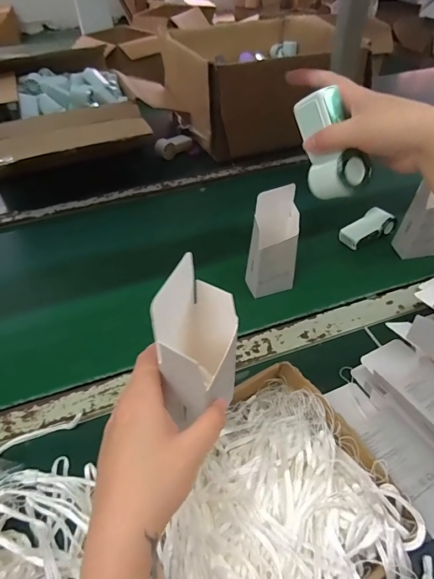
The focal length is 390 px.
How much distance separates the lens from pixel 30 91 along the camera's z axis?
90.3 centimetres

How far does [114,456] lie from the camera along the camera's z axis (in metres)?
0.237

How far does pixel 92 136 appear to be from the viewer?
0.764m

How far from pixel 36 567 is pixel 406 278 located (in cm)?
59.5

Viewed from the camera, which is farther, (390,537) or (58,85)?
(58,85)

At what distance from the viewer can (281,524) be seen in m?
0.312

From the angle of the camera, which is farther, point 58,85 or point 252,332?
point 58,85

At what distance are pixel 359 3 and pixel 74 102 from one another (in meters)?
0.594

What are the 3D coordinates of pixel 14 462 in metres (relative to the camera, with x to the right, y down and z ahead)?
(-0.214, 0.182, 0.406)

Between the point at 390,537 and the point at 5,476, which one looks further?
the point at 5,476

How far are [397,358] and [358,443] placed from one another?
0.360 feet

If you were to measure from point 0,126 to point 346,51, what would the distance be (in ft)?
2.267

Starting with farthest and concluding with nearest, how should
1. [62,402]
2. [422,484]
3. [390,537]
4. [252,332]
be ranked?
[252,332] > [62,402] > [422,484] > [390,537]

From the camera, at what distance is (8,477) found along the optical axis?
1.258 ft

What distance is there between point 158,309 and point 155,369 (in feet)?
0.164

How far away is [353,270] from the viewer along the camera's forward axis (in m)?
0.652

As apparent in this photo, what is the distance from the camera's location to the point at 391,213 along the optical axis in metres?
0.651

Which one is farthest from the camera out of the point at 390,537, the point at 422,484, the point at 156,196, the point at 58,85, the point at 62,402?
the point at 58,85

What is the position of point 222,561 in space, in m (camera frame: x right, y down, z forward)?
(0.004, 0.211, 0.299)

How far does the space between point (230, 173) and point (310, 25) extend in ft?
1.841

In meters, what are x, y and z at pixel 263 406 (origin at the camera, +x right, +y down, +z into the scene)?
(0.051, 0.129, 0.426)

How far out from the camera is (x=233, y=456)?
0.366 metres

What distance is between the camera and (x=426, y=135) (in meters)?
0.300
